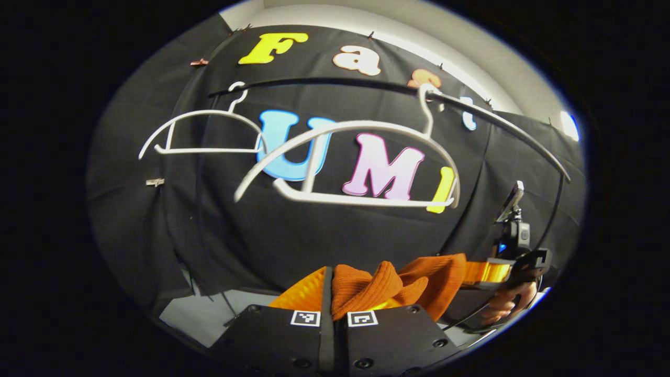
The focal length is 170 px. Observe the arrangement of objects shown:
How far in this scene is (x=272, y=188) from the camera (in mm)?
685

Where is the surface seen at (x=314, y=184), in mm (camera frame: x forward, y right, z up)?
(720, -84, 29)

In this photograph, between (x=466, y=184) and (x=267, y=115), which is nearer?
(x=267, y=115)

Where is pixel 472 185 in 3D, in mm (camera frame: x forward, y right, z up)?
(858, 946, 38)

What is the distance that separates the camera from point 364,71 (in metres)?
0.616

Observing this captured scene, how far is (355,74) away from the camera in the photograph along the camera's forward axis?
24.30 inches

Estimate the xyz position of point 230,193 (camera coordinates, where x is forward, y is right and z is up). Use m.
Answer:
(0.671, -0.480, -0.016)

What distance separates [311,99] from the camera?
632 millimetres

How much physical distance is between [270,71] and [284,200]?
0.709 metres

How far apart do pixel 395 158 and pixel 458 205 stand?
622 mm

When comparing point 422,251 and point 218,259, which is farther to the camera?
point 422,251

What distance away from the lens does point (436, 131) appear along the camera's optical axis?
2.390 feet

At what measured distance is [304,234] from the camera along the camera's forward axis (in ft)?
2.469

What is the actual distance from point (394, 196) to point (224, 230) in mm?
900

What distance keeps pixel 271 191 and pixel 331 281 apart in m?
0.644

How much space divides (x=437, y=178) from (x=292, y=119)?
814 millimetres

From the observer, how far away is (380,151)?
72.3 centimetres

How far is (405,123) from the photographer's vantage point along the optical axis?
2.309 ft

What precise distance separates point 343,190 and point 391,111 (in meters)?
0.491

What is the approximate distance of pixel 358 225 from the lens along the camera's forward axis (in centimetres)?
77.3

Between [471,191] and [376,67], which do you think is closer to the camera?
[376,67]
